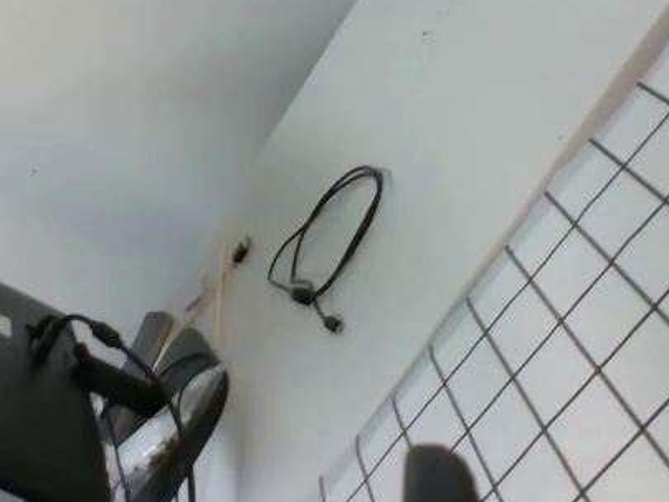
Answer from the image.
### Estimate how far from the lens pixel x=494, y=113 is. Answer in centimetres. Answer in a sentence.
The estimated depth of pixel x=494, y=113 from the camera is 69.2 centimetres.

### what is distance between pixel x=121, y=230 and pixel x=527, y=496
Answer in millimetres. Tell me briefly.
distance from pixel x=121, y=230 to pixel x=527, y=496 is roughly 971 millimetres

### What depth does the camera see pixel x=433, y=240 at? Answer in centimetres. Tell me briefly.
The depth of pixel x=433, y=240 is 68.0 centimetres.

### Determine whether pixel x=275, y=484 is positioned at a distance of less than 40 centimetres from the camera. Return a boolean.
False

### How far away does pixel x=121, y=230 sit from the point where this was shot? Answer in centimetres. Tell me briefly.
The camera sees pixel x=121, y=230 at a depth of 135.8 centimetres.

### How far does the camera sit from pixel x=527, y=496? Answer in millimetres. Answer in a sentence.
Relative to the camera, pixel x=527, y=496 sits at a depth of 477 millimetres.

